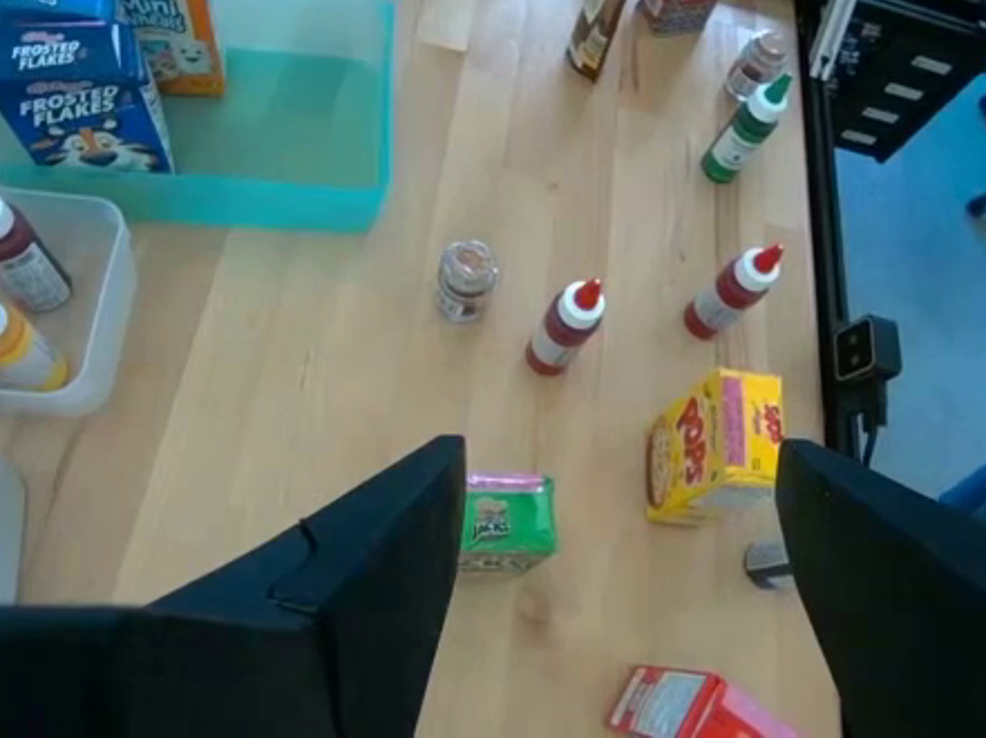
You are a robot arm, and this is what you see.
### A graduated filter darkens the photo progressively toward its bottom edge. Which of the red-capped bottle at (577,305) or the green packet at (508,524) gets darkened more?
the green packet

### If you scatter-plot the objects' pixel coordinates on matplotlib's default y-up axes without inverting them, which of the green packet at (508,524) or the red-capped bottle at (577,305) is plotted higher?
the green packet

